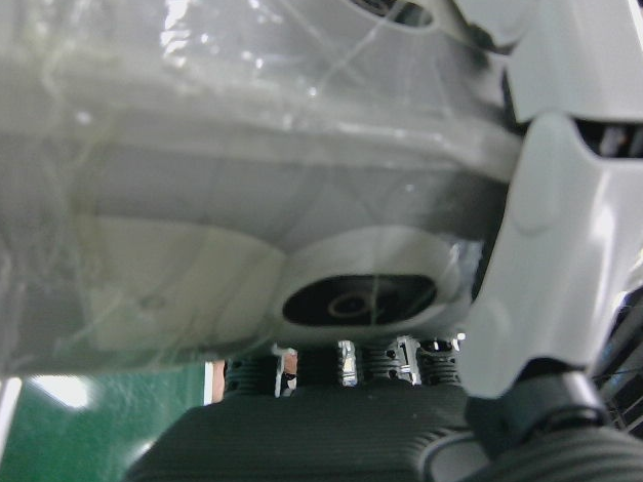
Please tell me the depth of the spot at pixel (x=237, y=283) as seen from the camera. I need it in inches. ~6.2 in
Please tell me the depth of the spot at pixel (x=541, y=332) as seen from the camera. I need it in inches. ~4.3 in
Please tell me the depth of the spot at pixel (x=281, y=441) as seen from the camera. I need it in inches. ~6.0 in
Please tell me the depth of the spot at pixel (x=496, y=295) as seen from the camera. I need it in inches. ~4.6 in
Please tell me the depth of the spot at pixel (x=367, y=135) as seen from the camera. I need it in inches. ~4.6 in
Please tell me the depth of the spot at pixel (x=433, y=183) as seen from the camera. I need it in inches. ~5.1 in
